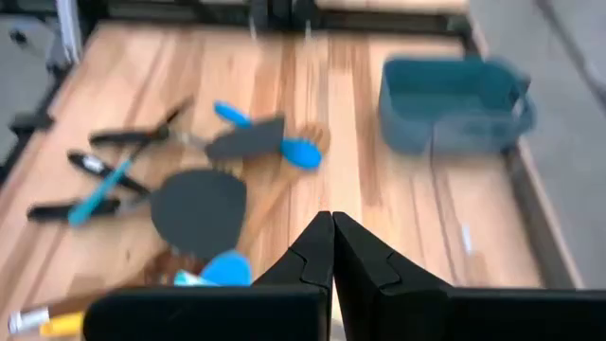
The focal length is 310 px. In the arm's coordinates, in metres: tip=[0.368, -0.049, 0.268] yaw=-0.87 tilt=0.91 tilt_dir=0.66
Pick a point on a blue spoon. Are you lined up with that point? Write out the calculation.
Blue spoon: pixel (299, 151)
Where the gripper would land if lowered vertically: (301, 317)
Gap right in the picture: about -0.004 m
Gap up in the picture: about 0.220 m
Picture right, in the arm's axes = (cos(yaw), sin(yaw)) = (cos(-0.87), sin(-0.87)) = (0.645, -0.764)
Picture up, in the arm's axes = (-sin(yaw), cos(yaw)) = (0.764, 0.645)
Move = gap right * picture right + gap up * picture up = -0.004 * (0.645, -0.764) + 0.220 * (0.764, 0.645) = (0.166, 0.145) m
Goal = tip + move = (0.368, -0.049) + (0.166, 0.145) = (0.534, 0.096) m
Distance to move = sqrt(0.166^2 + 0.145^2) = 0.220 m
Lined up (within 0.02 m)? 0.220 >= 0.02, so no
